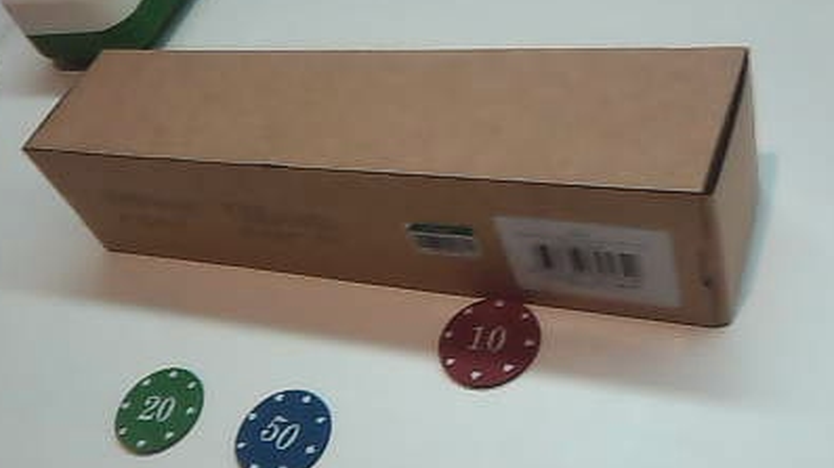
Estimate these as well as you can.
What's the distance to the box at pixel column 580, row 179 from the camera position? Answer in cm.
around 29.9cm
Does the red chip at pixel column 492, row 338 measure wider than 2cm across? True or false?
true
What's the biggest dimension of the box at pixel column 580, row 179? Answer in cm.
around 29.4cm
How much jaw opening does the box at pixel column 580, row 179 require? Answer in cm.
around 9.0cm
